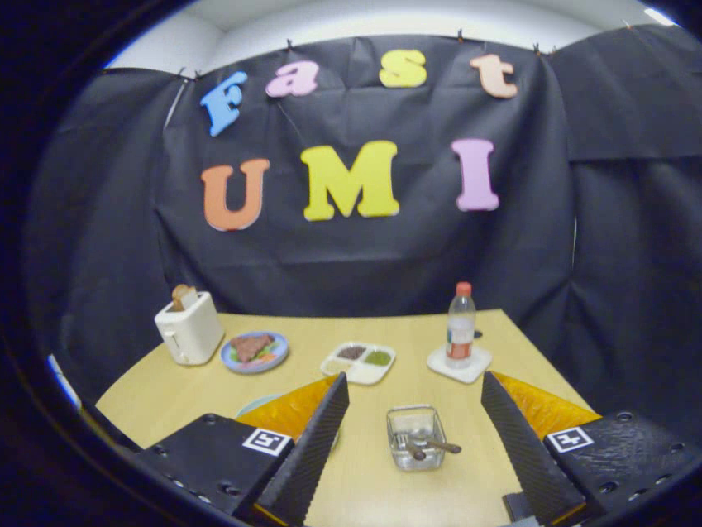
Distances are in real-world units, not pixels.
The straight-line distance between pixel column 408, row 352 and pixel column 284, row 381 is 31.9 centimetres.
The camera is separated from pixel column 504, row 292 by 90.9 centimetres.
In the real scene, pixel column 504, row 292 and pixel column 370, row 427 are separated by 80.8 centimetres, point to point.
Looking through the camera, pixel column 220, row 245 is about 104.6 centimetres away.
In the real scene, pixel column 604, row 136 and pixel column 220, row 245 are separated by 156.6 centimetres, point to point.
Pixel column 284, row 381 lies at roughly 54.8 centimetres from the camera.
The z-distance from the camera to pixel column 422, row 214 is 91.8 centimetres.
